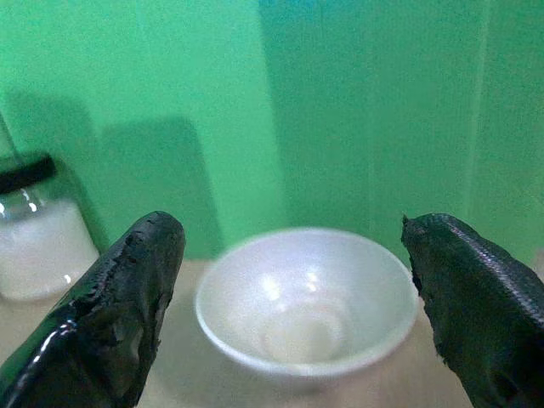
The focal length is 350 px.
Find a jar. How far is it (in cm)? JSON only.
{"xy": [44, 210], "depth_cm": 36.1}
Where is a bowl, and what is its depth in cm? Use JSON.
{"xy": [308, 305], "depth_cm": 28.6}
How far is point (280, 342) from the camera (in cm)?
26.1
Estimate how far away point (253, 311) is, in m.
0.279
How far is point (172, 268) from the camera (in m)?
0.089
